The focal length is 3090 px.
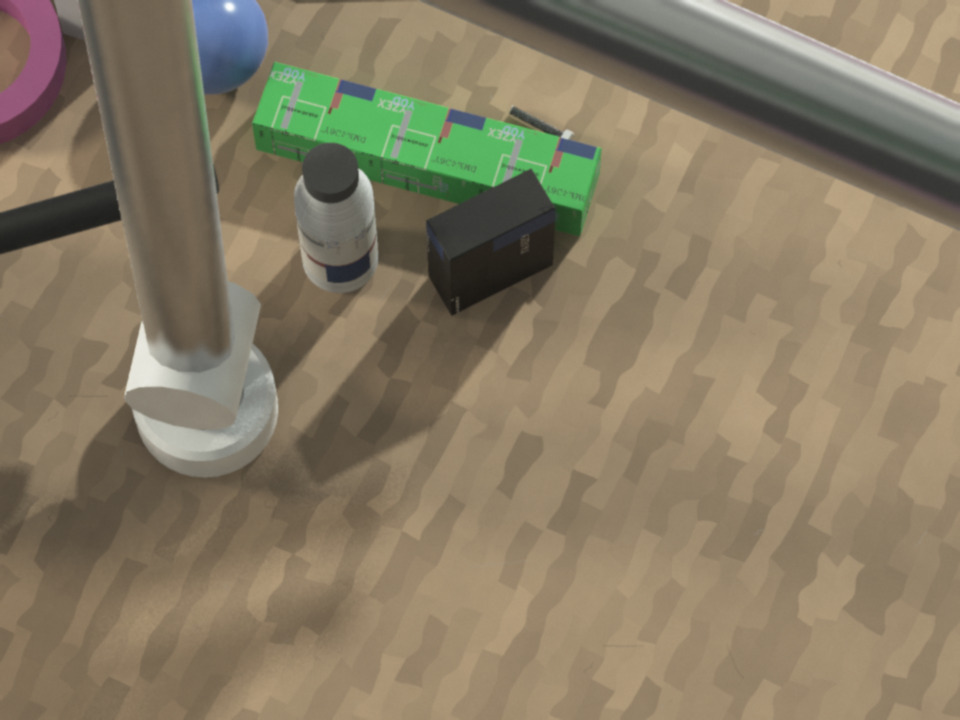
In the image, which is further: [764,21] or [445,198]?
[445,198]

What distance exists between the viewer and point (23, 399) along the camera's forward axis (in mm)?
1726

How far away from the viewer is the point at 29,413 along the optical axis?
1723mm

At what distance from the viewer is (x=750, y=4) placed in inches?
71.44

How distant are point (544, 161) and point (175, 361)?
0.270 meters

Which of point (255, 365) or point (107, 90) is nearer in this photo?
point (107, 90)

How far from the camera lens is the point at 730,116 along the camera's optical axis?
3.894 feet

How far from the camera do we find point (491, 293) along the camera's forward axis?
1.743 metres

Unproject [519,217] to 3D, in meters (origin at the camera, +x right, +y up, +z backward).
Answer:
(0.021, 0.077, -1.677)

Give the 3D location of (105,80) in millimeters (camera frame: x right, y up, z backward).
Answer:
(-157, 117, -1290)

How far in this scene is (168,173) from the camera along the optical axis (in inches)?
53.87

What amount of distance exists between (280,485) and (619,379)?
199mm

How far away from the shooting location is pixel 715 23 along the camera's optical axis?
1.173m

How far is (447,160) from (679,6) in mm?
579

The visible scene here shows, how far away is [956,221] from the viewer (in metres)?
1.225

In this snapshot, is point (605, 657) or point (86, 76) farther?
point (86, 76)

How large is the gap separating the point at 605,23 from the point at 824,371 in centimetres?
60.7
